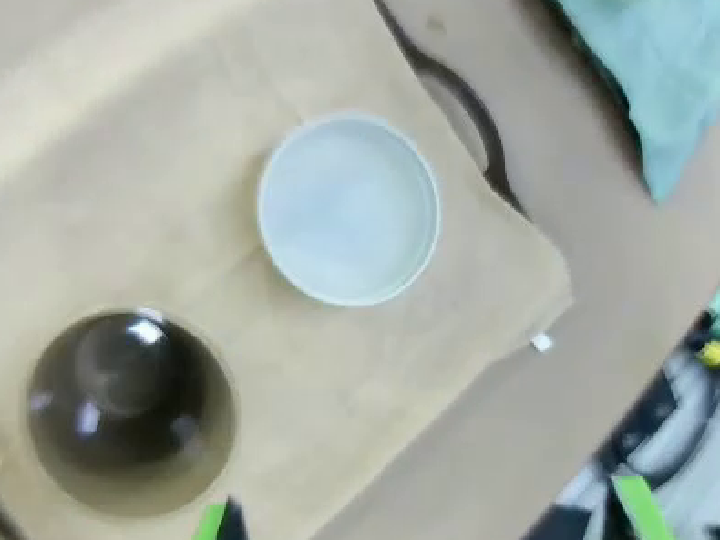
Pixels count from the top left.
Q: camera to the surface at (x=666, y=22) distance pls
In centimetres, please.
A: 56.1 cm
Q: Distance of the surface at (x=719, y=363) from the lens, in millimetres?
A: 749 mm
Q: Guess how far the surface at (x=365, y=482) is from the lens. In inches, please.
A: 16.7 in
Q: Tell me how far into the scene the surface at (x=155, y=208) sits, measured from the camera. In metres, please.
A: 0.392 m
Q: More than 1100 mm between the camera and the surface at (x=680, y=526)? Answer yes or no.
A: no
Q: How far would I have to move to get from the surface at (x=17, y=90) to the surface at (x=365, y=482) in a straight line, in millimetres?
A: 338 mm
